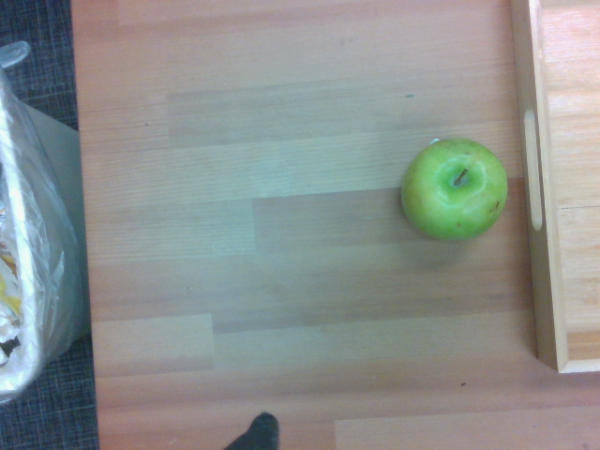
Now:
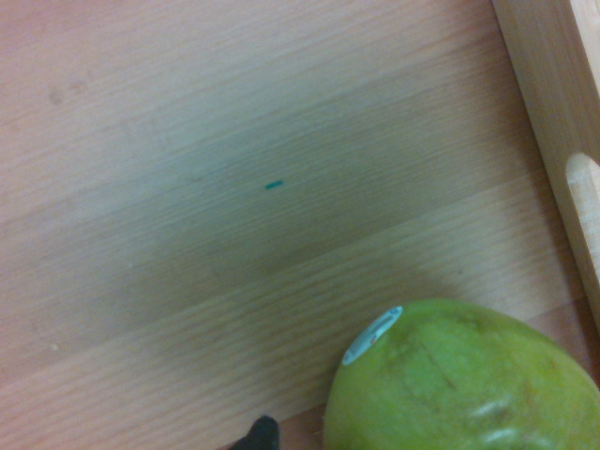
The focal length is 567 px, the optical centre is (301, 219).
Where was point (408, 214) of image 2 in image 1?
[458, 122]
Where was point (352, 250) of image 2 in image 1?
[432, 130]
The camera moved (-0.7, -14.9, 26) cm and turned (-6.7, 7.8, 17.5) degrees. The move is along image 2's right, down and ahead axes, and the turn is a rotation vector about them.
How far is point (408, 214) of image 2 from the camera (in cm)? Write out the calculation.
In image 1: (458, 122)
Lens distortion: small
With the camera's turn undone = (458, 122) rotated by (6.7, -7.8, -17.5) degrees = (336, 24)
Disparity in y = 24 - 214 = -190 px
Pixels from centre = 24 - 219 = -195 px
Depth = (focal length × move down - pixels from centre × move ahead) / disparity = (567 × (-14.9) - (-195) × 26) / (-190) = (-8448.3 - (-5070)) / (-190) = -3378.3 / (-190) = 17.8 cm
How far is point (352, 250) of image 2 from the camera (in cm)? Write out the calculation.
In image 1: (432, 130)
Lens distortion: small
With the camera's turn undone = (432, 130) rotated by (6.7, -7.8, -17.5) degrees = (313, 39)
Disparity in y = 39 - 250 = -211 px
Pixels from centre = 39 - 219 = -180 px
Depth = (focal length × move down - pixels from centre × move ahead) / disparity = (567 × (-14.9) - (-180) × 26) / (-211) = (-8448.3 - (-4680)) / (-211) = -3768.3 / (-211) = 17.9 cm
